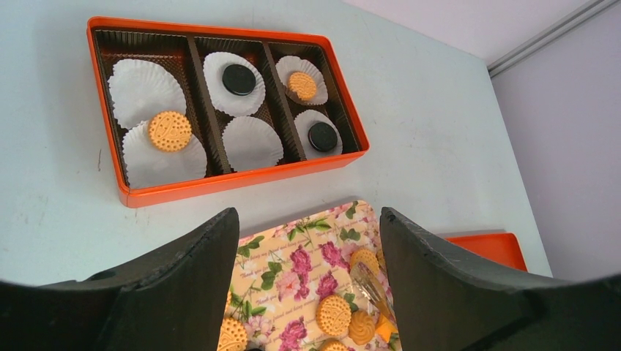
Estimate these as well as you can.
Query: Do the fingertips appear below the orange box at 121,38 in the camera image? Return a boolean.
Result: True
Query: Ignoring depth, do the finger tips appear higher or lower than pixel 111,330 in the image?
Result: Higher
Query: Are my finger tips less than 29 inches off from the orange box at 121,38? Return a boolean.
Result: True
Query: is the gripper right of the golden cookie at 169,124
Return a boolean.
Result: True
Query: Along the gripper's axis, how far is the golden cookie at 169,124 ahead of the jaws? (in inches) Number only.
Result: 7.7
